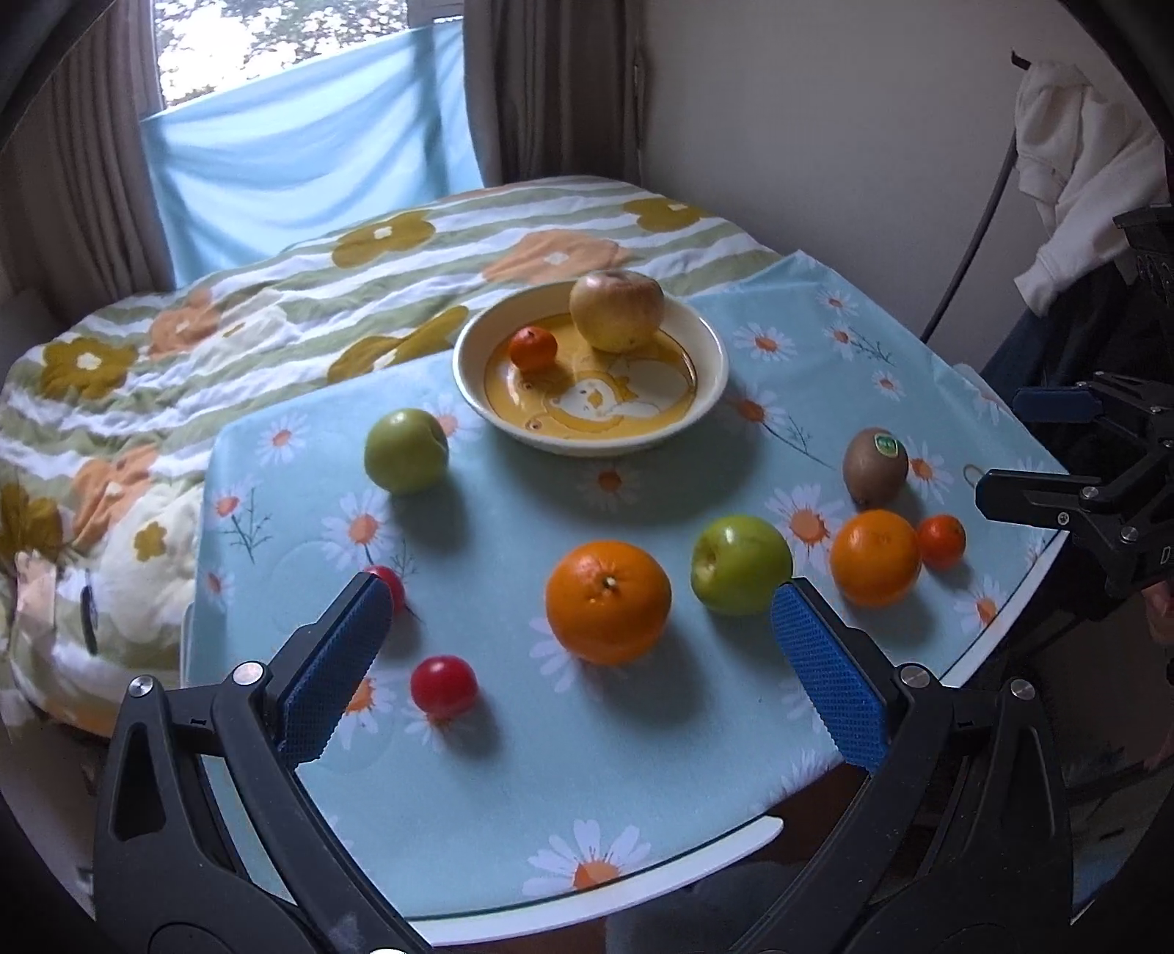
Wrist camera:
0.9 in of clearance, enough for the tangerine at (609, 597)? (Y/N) N
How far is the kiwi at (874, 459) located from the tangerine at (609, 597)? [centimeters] Around 20.2 cm.
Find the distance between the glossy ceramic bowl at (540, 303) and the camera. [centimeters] About 38.3 cm.
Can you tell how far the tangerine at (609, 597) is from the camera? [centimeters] It's about 18.8 cm away.
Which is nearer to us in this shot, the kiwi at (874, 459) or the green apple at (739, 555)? The green apple is closest.
